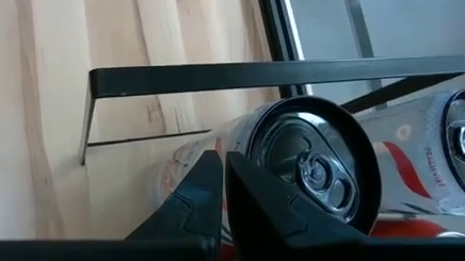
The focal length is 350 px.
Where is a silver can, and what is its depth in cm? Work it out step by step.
Position in the image: (449, 140)
Edges: (434, 95), (464, 214)
Size in pixels = sqrt((464 - 434)**2 + (214 - 95)**2) = 123 px
Actual size ~ 5.2 cm
Depth = focal length * actual size / size in pixels = 350 * 5.2 / 123 = 14.8 cm
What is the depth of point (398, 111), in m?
0.169
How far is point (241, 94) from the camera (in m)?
0.344
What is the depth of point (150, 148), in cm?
25.6
